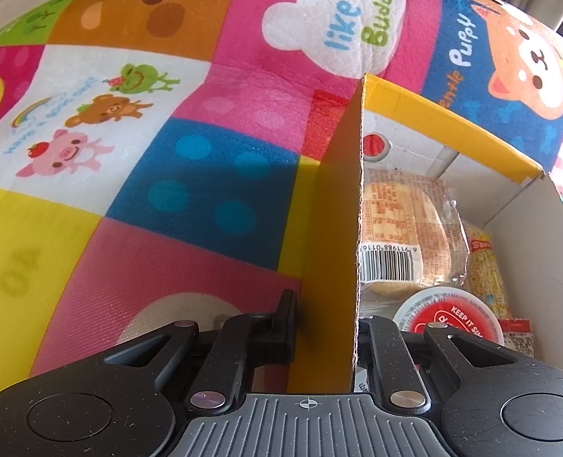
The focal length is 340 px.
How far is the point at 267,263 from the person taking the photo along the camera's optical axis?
0.590 feet

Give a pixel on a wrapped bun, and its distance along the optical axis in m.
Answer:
(401, 229), 0.177 m

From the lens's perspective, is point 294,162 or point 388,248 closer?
point 388,248

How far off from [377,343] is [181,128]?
201 millimetres

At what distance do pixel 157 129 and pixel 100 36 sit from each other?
0.530 feet

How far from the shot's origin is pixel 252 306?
6.41 inches

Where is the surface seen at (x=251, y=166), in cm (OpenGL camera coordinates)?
(-2.0, 4.1, -21.9)

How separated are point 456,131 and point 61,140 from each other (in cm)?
27.6

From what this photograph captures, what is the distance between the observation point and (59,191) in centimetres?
17.6

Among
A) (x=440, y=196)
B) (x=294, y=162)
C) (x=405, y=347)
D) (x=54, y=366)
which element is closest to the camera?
(x=405, y=347)

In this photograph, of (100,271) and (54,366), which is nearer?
(54,366)

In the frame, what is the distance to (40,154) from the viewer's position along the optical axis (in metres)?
0.20

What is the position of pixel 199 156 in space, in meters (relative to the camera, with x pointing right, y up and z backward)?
(-0.054, 0.046, -0.213)

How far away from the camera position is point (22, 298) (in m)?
0.13

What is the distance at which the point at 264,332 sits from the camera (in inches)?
3.89

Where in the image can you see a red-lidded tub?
[446, 319]

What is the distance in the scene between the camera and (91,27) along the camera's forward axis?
0.26m

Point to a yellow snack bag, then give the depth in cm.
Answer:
[484, 264], 21.3 cm

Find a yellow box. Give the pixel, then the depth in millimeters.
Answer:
(478, 138), 189 millimeters

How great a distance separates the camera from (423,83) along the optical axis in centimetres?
28.9

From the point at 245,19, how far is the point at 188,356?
29.6cm
